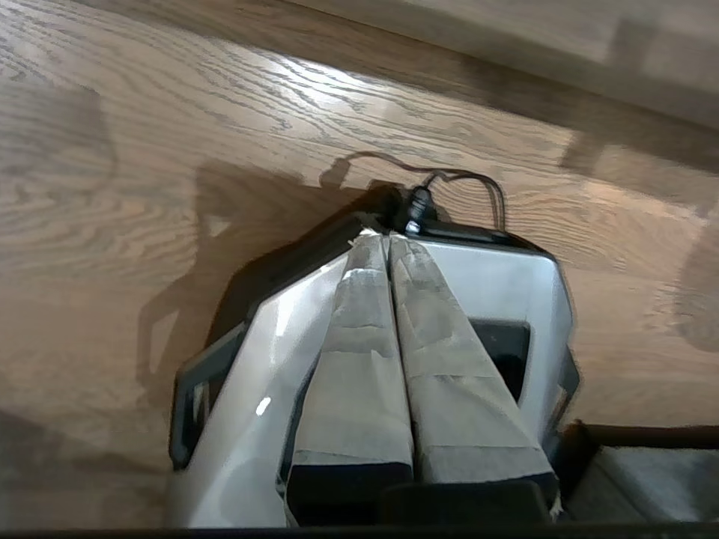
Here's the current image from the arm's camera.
[request] Now find how far the spot at 648,274 is from the spot at 625,471. Measure in cm. Leave out the unit.
[reply] 41.8
[request] Does the spot at 496,298 or the spot at 655,381 sit farther from the camera?
[reply] spot at 655,381
[request] Between the spot at 496,298 and the spot at 655,381, what's the distance (cm)? Leave out the unit.
[reply] 81.8
[request] Who's closer to the camera, the spot at 48,276 or the spot at 625,471?
[reply] spot at 48,276
[request] Can you tell how far the spot at 648,274 is from the camera (cm)? Leave out the unit.
[reply] 101.5
